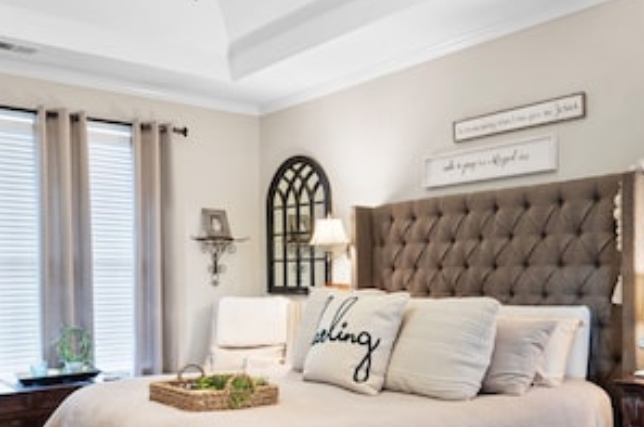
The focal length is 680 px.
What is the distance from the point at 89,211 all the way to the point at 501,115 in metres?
2.81

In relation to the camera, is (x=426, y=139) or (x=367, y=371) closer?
(x=367, y=371)

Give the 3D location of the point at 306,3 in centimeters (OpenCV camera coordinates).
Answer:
(-7, -122, 423)

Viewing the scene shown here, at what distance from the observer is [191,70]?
16.2ft

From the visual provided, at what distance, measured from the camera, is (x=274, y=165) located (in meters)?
5.63

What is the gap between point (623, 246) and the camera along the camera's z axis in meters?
2.99

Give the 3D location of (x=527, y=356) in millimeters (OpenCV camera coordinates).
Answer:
(872, 606, 2753)

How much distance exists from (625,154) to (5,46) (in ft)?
11.9

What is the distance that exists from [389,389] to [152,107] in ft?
10.6

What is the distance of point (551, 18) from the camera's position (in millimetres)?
3634

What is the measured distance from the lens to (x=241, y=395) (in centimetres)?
255

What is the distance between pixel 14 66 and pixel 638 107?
3.80m

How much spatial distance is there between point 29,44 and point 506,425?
11.7 ft

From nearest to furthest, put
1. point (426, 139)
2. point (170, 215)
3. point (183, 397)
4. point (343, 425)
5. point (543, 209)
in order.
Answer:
point (343, 425)
point (183, 397)
point (543, 209)
point (426, 139)
point (170, 215)

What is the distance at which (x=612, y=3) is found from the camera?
3.36 m

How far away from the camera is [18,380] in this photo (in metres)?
4.24

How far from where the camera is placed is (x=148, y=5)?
14.9 ft

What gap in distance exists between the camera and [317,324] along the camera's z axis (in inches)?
135

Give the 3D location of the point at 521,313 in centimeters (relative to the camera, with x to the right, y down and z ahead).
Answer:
(100, 50, 328)

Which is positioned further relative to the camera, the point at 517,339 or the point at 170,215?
the point at 170,215

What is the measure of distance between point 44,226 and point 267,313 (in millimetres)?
1569

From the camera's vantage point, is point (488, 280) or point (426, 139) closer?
point (488, 280)

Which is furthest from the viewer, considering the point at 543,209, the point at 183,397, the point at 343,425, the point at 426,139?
the point at 426,139
